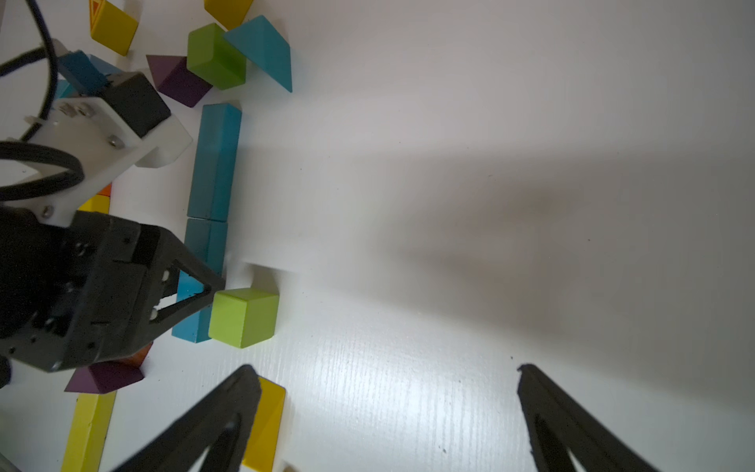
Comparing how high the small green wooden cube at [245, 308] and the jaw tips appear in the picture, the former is higher.
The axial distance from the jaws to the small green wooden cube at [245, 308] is 7.0 centimetres.
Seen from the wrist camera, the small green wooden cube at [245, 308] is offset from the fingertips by 8.9 centimetres to the left.
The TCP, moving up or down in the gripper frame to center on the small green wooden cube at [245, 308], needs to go 3.0 centimetres down.
